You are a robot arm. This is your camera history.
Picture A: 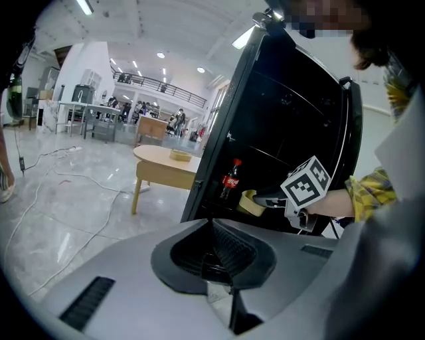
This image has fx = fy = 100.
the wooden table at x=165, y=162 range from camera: 0.546 metres.
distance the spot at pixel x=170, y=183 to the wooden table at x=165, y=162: 0.123 metres.
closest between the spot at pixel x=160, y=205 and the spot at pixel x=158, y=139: The spot at pixel x=160, y=205.
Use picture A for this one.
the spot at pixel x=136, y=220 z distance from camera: 0.554 metres.
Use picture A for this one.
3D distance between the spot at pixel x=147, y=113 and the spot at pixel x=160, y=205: 2.114 metres.
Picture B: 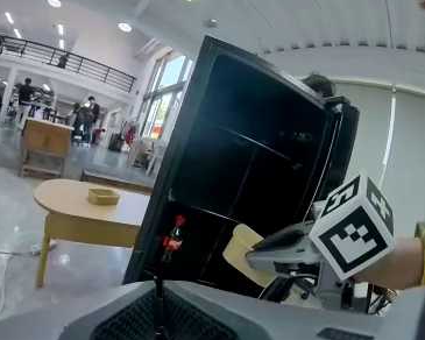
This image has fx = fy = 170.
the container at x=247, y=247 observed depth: 0.269 metres.
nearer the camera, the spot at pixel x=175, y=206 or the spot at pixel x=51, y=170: The spot at pixel x=175, y=206.
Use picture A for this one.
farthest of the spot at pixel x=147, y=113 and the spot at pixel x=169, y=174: The spot at pixel x=147, y=113.
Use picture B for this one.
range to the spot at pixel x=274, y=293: 0.389 metres.
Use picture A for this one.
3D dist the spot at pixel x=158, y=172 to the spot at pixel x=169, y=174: 0.065 metres.
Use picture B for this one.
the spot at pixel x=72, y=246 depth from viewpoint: 0.828 metres.
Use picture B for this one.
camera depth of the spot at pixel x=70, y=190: 0.698 metres.
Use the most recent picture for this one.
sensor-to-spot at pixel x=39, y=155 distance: 1.530 metres.
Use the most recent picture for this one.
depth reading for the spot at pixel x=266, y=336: 0.046 metres.
